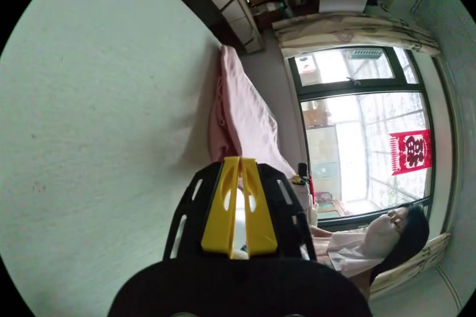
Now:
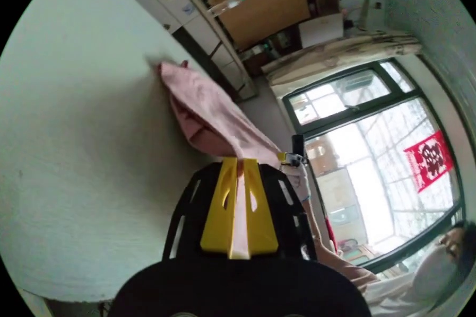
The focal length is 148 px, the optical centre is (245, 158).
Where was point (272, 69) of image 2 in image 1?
[283, 26]
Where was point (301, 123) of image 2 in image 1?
[302, 84]
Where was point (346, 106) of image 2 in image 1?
[349, 76]
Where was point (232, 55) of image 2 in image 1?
[244, 10]
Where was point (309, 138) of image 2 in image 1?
[307, 100]
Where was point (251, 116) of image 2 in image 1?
[255, 71]
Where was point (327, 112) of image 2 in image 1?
[329, 78]
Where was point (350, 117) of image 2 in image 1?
[350, 89]
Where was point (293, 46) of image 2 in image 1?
[308, 6]
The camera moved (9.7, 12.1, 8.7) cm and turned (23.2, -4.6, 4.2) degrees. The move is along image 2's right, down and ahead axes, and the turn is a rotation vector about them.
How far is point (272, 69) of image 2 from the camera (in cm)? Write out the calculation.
Same point in image 1: (283, 26)
Lens distortion: too large to triangulate
Depth by eye ≈ 113.8 cm
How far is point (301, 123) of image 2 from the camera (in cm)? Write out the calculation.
Same point in image 1: (302, 84)
Lens distortion: too large to triangulate
Depth by eye ≈ 135.1 cm
